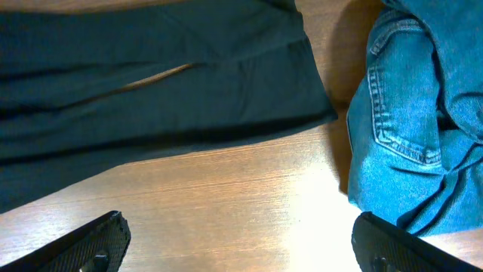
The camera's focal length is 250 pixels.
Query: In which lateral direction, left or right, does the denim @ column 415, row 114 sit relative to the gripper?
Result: right
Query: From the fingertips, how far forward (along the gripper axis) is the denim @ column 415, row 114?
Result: About 17.2 cm, forward only.
